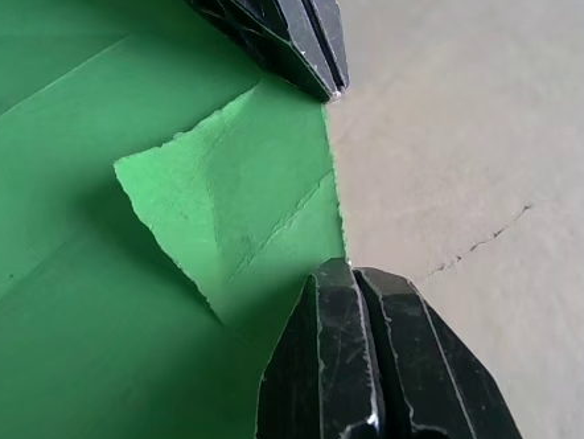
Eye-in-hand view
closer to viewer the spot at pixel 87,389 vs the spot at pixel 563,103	The spot at pixel 87,389
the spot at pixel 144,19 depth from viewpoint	13.5 cm
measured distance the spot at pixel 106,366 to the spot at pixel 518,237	9.0 cm
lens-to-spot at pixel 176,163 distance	11.7 cm
